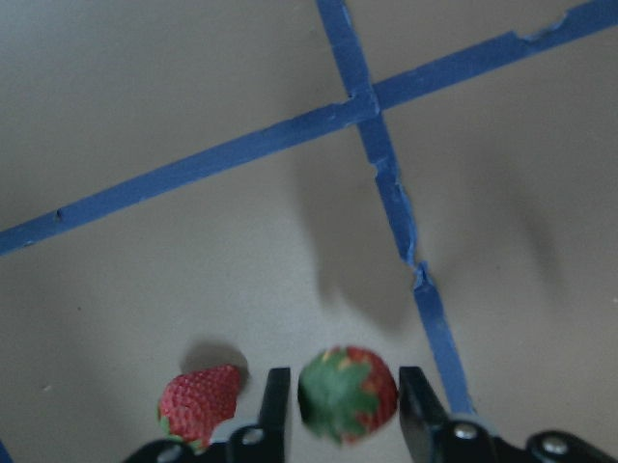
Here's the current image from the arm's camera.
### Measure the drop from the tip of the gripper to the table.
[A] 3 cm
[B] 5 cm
A

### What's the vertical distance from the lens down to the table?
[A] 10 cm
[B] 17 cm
B

